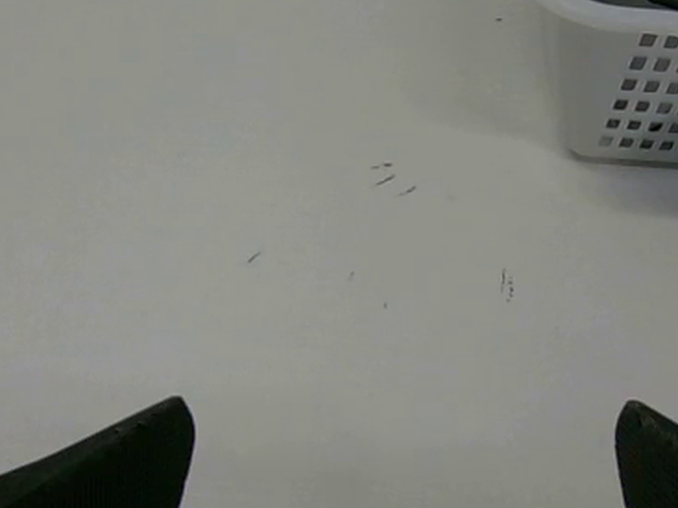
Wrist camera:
Question: Estimate depth: the surface at (13, 217). (in cm)
Answer: Approximately 36.5 cm

Question: Estimate depth: the surface at (634, 377). (in cm)
Answer: Approximately 28.8 cm

Question: Estimate depth: the surface at (21, 246). (in cm)
Answer: Approximately 35.1 cm

Question: Estimate depth: the surface at (244, 435). (in cm)
Answer: Approximately 28.0 cm

Question: Estimate depth: the surface at (108, 414). (in cm)
Answer: Approximately 29.0 cm

Question: Estimate depth: the surface at (540, 507). (in cm)
Answer: Approximately 25.3 cm

Question: What depth does the camera see the surface at (555, 120) at in cm?
Answer: Approximately 40.1 cm

Question: I'm wondering how far the surface at (108, 414) is from the surface at (634, 377). (in cm)
Answer: Approximately 21.3 cm

